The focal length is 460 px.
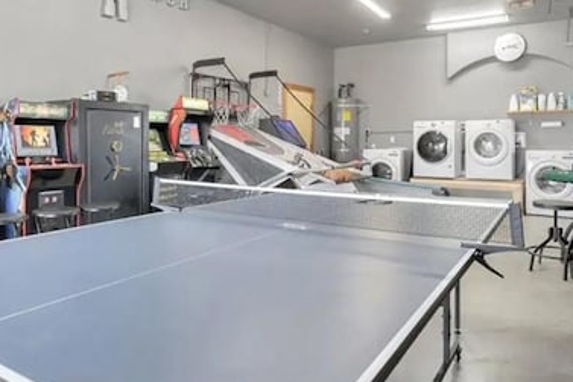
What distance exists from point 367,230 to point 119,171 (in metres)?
3.35

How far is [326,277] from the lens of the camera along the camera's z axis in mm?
1530

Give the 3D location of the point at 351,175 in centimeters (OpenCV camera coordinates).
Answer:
(77, -20, 548)

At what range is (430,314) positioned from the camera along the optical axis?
1.21 meters

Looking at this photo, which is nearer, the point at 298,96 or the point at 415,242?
the point at 415,242

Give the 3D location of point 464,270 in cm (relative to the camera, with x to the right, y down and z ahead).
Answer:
(61, 26, 164)

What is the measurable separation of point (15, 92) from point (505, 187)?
7.70 meters

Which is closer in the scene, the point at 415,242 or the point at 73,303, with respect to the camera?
the point at 73,303

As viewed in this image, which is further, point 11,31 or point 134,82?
point 134,82

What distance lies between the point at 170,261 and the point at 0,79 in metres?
3.83

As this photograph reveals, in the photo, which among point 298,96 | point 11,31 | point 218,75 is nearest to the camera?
point 11,31

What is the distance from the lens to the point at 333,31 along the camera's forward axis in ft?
29.4

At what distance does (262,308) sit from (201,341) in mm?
238

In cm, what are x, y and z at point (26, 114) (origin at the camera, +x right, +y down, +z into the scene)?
(-238, -70, 407)

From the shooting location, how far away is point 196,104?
5838mm

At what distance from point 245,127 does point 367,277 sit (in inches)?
176

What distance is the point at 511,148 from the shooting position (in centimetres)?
852

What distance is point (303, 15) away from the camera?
7858mm

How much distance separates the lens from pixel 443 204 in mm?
2647

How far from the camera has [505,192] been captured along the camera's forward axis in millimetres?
8421

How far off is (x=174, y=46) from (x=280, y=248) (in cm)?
514

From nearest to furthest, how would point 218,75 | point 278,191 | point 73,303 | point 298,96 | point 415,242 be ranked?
1. point 73,303
2. point 415,242
3. point 278,191
4. point 218,75
5. point 298,96

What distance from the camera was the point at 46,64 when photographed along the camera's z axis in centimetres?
475
